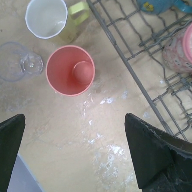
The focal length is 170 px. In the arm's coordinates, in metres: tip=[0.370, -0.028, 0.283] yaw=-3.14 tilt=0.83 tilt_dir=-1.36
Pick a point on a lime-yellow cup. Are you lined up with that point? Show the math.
Lime-yellow cup: at (47, 14)
Where the gripper would land, going straight down: (102, 97)
Error right in the picture ≈ -0.110 m
Error up in the picture ≈ 0.176 m
Picture right, in the arm's axes = (cos(yaw), sin(yaw)) = (cos(-3.14), sin(-3.14)) = (-1.000, -0.002)
Picture up, in the arm's axes = (-sin(yaw), cos(yaw)) = (0.002, -1.000)
Move = error right × picture right + error up × picture up = -0.110 × (-1.000, -0.002) + 0.176 × (0.002, -1.000) = (0.110, -0.176) m
Target = tip + move = (0.370, -0.028) + (0.110, -0.176) = (0.480, -0.204) m
Length of the move = √(0.110² + (-0.176)²) = 0.208 m
Lined up (within 0.02 m)? 0.208 ≥ 0.02, so no
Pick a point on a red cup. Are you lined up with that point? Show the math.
Red cup: at (71, 70)
Where the gripper would land, going straight down: (102, 97)
Error right in the picture ≈ -0.074 m
Error up in the picture ≈ 0.064 m
Picture right, in the arm's axes = (cos(yaw), sin(yaw)) = (cos(-3.14), sin(-3.14)) = (-1.000, -0.002)
Picture up, in the arm's axes = (-sin(yaw), cos(yaw)) = (0.002, -1.000)
Move = error right × picture right + error up × picture up = -0.074 × (-1.000, -0.002) + 0.064 × (0.002, -1.000) = (0.074, -0.064) m
Target = tip + move = (0.370, -0.028) + (0.074, -0.064) = (0.444, -0.092) m
Length of the move = √(0.074² + (-0.064)²) = 0.098 m
Lined up (within 0.02 m)? 0.098 ≥ 0.02, so no
